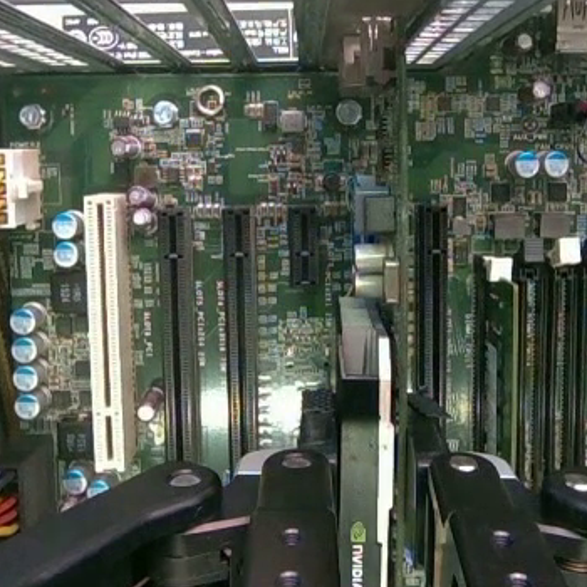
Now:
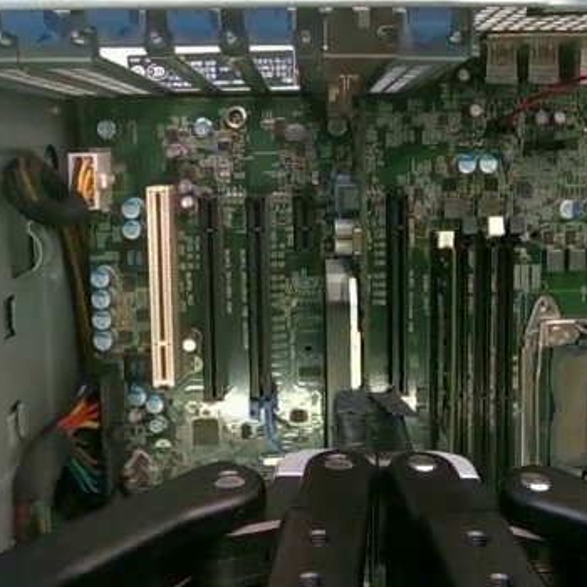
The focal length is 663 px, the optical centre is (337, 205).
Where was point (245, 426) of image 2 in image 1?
hidden
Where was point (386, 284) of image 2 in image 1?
[416, 327]
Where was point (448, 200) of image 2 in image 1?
[500, 213]
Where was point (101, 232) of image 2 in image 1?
[27, 257]
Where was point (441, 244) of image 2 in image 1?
[495, 275]
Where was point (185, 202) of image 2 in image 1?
[139, 216]
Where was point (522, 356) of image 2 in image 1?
out of view
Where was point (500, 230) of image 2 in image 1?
[575, 256]
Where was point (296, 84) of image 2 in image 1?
[292, 55]
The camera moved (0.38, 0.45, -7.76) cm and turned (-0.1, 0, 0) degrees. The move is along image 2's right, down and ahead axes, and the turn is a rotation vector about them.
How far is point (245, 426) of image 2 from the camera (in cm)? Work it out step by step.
Same point in image 1: hidden, so can't triangulate
Depth by eye ≈ 29.5 cm
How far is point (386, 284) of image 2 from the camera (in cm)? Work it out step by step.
Same point in image 1: (416, 327)
Lens distortion: small
Corrected for the turn = (416, 327) rotated by (0.1, 0, 0) degrees = (416, 326)
Shift in y = 326 − 284 = 42 px
Pixels from centre = 326 − 205 = 121 px
Depth = (focal length × move down − pixels from centre × move ahead) / shift = (663 × 0.45 − 121 × (-7.76)) / 42 = (298.35 − (-938.96)) / 42 = 1237.31 / 42 = 29.5 cm
